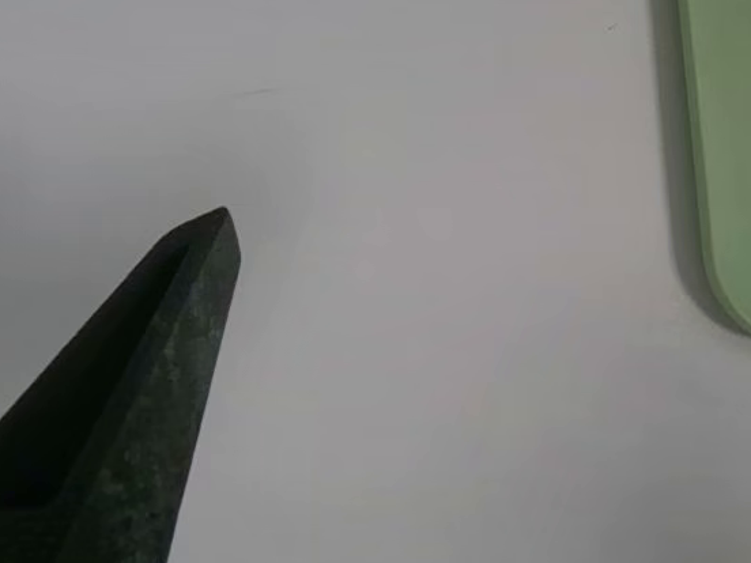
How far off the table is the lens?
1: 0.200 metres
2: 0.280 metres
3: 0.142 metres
2
